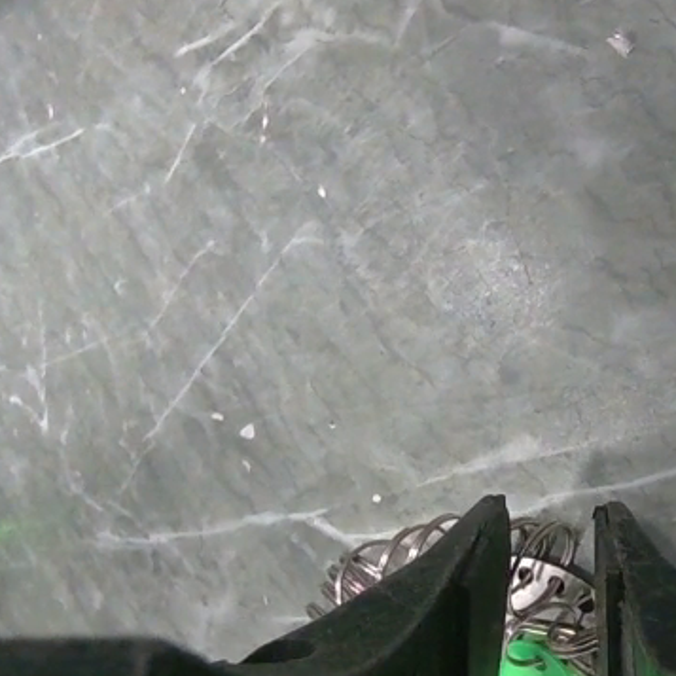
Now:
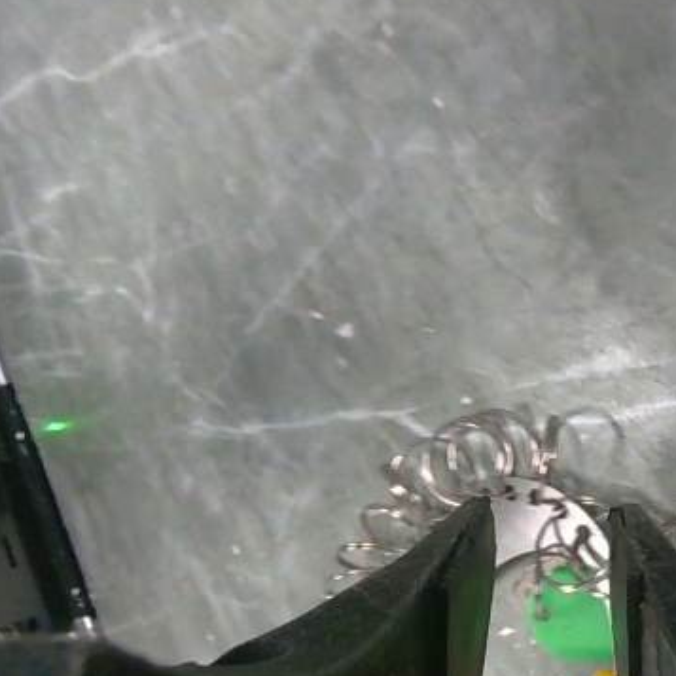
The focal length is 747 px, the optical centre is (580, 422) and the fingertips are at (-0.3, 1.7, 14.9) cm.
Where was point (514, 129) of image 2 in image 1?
[400, 216]
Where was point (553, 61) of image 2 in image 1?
[434, 146]
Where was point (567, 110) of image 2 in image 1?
[451, 195]
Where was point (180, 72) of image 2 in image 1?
[60, 173]
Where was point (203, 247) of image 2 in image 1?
[96, 351]
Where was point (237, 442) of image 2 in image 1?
[146, 553]
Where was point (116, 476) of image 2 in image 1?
[22, 595]
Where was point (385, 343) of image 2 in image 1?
[289, 443]
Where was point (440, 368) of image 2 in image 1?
[347, 466]
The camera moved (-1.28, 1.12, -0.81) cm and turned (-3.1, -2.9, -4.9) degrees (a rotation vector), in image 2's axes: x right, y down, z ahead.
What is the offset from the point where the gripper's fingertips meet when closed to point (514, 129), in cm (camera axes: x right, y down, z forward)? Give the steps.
Match in image 1: (400, 216)
Lens distortion: small
Corrected for the turn = (400, 216) rotated by (3.1, 2.9, 4.9) degrees = (457, 161)
Disparity in x = 457 - 514 = -57 px
Pixels from centre = 457 - 580 = -123 px
Depth = (focal length * move right - pixels from centre * move ahead) / disparity = (747 * (-1.28) - (-123) * (-0.81)) / (-57) = (-956.16 - 99.63) / (-57) = -1055.79 / (-57) = 18.5 cm
Right of the camera = (x - centre x) * depth / focal length = (514 - 580) * 18.5 / 747 = -1.6 cm
Down from the camera = (y - centre y) * depth / focal length = (129 - 422) * 18.5 / 747 = -7.3 cm
From the fingertips = (right, down, depth) - fingertips = (-1.6, -7.3, 18.5) - (-0.3, 1.7, 14.9) = (-1.3, -9.0, 3.6) cm
If I closed now, would that point be between the fingertips? no
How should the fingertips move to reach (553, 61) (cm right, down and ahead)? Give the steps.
Match in image 1: (434, 146)
Lens distortion: small
Corrected for the turn = (434, 146) rotated by (3.1, 2.9, 4.9) degrees = (496, 91)
Disparity in x = 496 - 553 = -57 px
Pixels from centre = 496 - 580 = -84 px
Depth = (focal length * move right - pixels from centre * move ahead) / disparity = (747 * (-1.28) - (-84) * (-0.81)) / (-57) = (-956.16 - 68.04) / (-57) = -1024.2 / (-57) = 18.0 cm
Right of the camera = (x - centre x) * depth / focal length = (553 - 580) * 18.0 / 747 = -0.7 cm
Down from the camera = (y - centre y) * depth / focal length = (61 - 422) * 18.0 / 747 = -8.7 cm
From the fingertips = (right, down, depth) - fingertips = (-0.7, -8.7, 18.0) - (-0.3, 1.7, 14.9) = (-0.4, -10.4, 3.1) cm
If I closed now, would that point be between the fingertips? no
